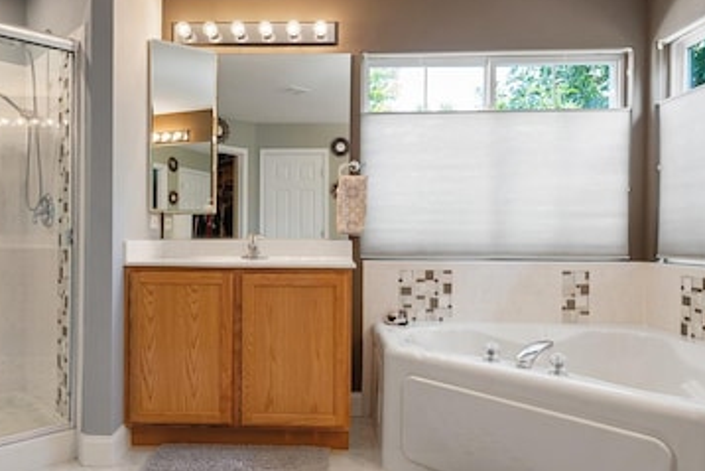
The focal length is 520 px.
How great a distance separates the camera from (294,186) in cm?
294

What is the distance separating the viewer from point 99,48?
2275 mm

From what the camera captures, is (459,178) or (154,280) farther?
(459,178)

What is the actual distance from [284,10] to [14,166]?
5.49 ft

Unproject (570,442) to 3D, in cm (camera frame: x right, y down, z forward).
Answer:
(71, 68, 179)

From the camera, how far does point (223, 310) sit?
8.05 ft

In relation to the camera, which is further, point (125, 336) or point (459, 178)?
point (459, 178)

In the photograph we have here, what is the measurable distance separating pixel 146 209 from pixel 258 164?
0.66 meters

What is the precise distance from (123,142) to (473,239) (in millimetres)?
1939

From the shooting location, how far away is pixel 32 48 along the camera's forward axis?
2270 millimetres

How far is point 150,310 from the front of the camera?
243 cm

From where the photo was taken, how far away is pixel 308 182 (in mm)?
2950

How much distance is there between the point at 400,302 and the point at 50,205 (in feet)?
6.21

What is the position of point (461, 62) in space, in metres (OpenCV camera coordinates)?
(0.63, -1.03, 3.06)

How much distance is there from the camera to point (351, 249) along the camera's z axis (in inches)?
118

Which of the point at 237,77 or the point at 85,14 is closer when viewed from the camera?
the point at 85,14

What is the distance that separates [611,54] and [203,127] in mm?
2364

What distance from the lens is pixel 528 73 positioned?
308 centimetres

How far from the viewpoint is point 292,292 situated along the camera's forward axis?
2.47 meters

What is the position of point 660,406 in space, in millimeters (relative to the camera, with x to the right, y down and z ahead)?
(913, 508, 1643)

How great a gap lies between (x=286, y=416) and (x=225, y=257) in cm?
96
